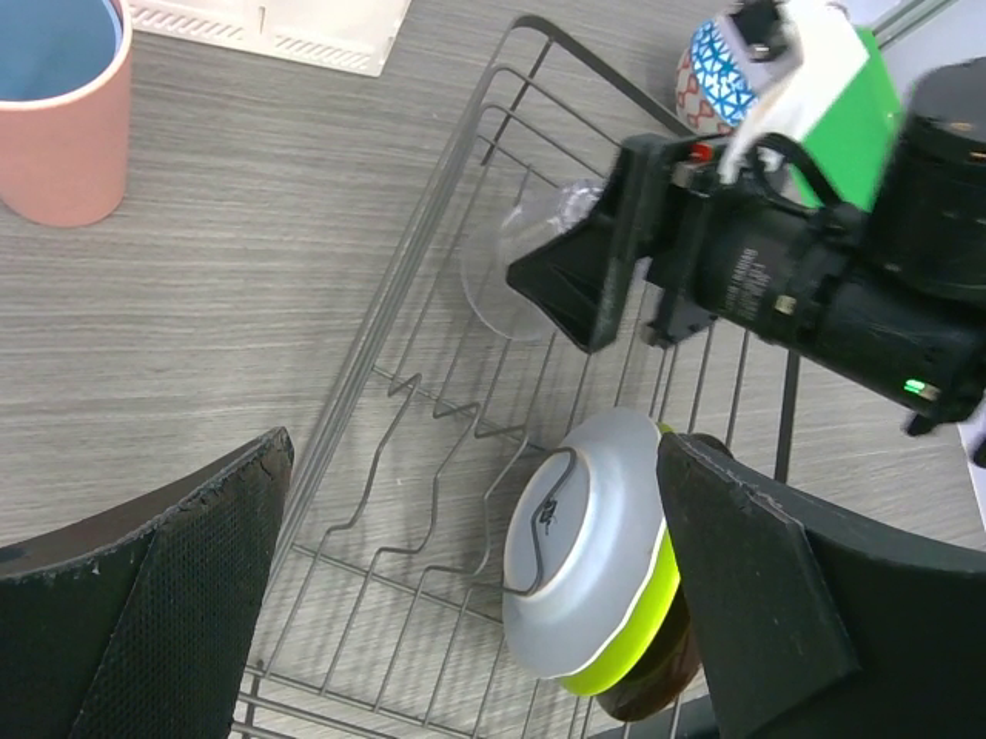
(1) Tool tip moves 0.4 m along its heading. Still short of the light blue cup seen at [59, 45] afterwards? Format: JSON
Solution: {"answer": false}
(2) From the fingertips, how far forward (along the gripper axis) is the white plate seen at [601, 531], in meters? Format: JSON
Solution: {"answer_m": 0.040}
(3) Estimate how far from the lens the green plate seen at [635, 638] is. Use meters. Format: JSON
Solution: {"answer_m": 0.258}
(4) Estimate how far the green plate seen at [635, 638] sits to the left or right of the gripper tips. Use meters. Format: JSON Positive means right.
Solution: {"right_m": 0.064}
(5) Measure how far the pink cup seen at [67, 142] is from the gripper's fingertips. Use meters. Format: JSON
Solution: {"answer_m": 0.220}
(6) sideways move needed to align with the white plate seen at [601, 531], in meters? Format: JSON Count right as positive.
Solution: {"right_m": 0.053}
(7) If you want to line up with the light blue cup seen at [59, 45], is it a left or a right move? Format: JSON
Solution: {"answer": "left"}
